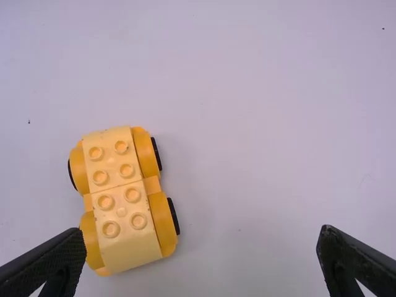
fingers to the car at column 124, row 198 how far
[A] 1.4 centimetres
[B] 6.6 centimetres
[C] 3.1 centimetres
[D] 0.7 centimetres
B
